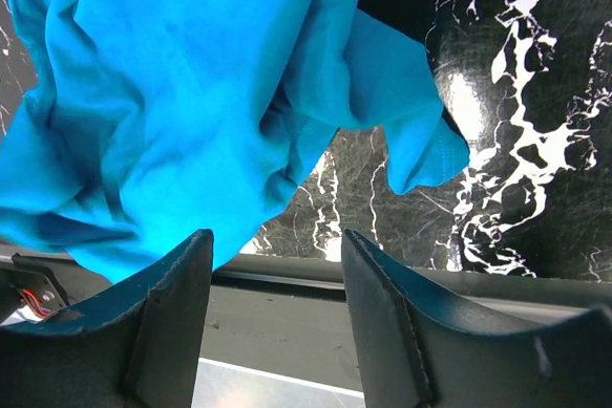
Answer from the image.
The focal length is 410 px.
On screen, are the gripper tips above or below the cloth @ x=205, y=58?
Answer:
Below
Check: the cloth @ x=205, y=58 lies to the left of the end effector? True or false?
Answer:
True
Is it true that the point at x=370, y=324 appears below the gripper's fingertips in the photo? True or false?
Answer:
True
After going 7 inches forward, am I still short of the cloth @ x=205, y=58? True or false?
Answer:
False
